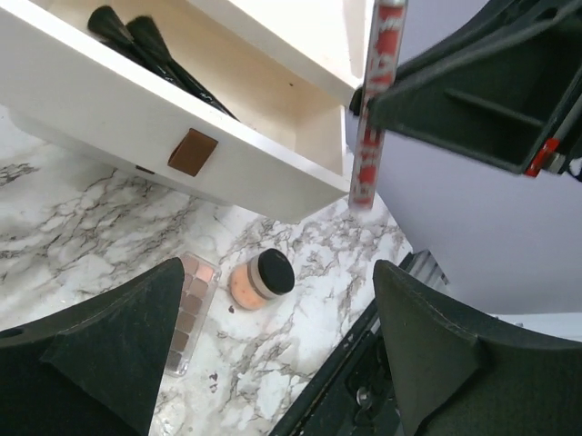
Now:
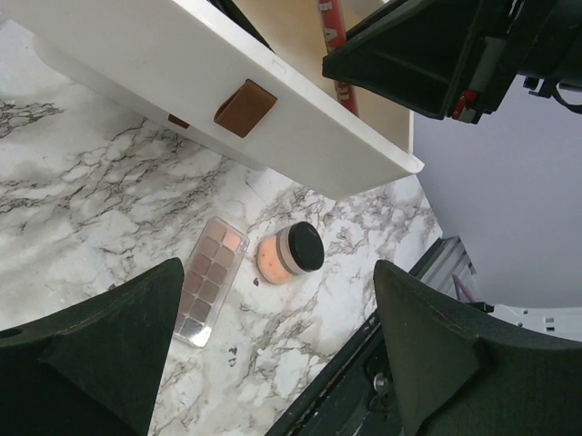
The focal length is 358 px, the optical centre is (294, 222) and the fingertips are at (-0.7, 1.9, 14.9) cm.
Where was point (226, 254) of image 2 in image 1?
[200, 286]
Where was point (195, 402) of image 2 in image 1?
[179, 430]
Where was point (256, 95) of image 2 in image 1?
[200, 140]
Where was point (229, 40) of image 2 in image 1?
[169, 99]
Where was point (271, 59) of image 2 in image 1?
[208, 111]
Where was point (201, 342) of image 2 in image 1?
[181, 371]
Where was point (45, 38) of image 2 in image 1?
[18, 109]
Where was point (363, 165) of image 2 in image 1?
[303, 191]
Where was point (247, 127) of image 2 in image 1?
[196, 167]
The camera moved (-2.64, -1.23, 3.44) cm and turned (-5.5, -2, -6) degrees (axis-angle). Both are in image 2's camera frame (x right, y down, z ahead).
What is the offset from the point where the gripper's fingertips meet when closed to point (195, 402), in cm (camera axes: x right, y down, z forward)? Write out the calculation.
In image 1: (179, 430)
Lens distortion: small
Without the rotation = (179, 430) rotated by (5.5, 2, 6) degrees = (180, 373)
Shift in y = 373 - 402 = -29 px
Pixels from centre = 373 - 222 = 151 px
Depth = (focal length * move down - pixels from centre * move ahead) / shift = (358 * (-1.23) - 151 * 3.44) / (-29) = (-440.34 - 519.44) / (-29) = -959.78 / (-29) = 33.1 cm
Right of the camera ~ -9.2 cm
Down from the camera ~ 16.9 cm
Offset = (right, down, depth) - fingertips = (-9.2, 16.9, 33.1) - (-0.7, 1.9, 14.9) = (-8.5, 15.0, 18.2) cm
Between the fingers? no
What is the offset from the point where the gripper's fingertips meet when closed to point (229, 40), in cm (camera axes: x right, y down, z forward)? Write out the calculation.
In image 1: (169, 99)
Lens distortion: small
Without the rotation = (169, 99) rotated by (5.5, 2, 6) degrees = (194, 48)
Shift in x = 194 - 229 = -35 px
Pixels from centre = 194 - 294 = -100 px
Depth = (focal length * move right - pixels from centre * move ahead) / shift = (358 * (-2.64) - (-100) * 3.44) / (-35) = (-945.12 - (-344)) / (-35) = -601.12 / (-35) = 17.2 cm
Right of the camera = (x - centre x) * depth / focal length = (229 - 294) * 17.2 / 358 = -3.1 cm
Down from the camera = (y - centre y) * depth / focal length = (40 - 222) * 17.2 / 358 = -8.7 cm
Offset = (right, down, depth) - fingertips = (-3.1, -8.7, 17.2) - (-0.7, 1.9, 14.9) = (-2.4, -10.6, 2.3) cm
Between the fingers? no
